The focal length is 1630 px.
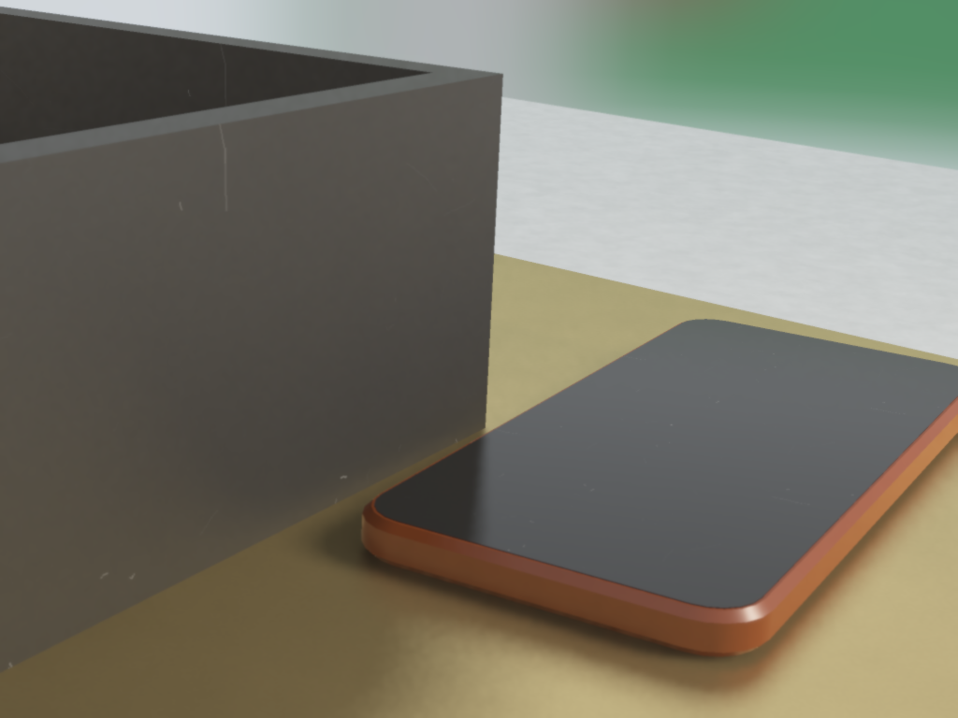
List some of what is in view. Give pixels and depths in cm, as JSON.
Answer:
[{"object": "phone", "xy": [678, 484], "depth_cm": 29.9}]

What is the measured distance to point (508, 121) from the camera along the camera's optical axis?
5282 millimetres

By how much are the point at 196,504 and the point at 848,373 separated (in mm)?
164

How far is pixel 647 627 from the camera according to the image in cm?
25.5

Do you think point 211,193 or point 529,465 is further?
point 529,465

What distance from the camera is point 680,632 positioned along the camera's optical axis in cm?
25.3

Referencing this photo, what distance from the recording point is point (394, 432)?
317 millimetres

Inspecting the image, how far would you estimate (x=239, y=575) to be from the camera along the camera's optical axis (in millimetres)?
274

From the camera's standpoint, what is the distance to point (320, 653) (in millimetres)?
249

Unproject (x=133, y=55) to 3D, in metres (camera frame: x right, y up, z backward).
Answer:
(-0.077, 0.067, -0.362)

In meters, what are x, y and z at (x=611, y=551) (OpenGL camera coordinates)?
(0.022, -0.032, -0.270)

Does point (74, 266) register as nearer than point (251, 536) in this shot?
Yes

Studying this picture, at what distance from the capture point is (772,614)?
25.6 cm

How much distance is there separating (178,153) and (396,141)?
0.190 feet

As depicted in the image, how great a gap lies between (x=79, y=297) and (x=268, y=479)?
60 millimetres

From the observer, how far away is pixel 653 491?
0.970ft

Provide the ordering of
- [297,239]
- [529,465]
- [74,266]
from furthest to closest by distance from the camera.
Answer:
[529,465] > [297,239] > [74,266]

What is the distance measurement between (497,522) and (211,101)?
12.7cm
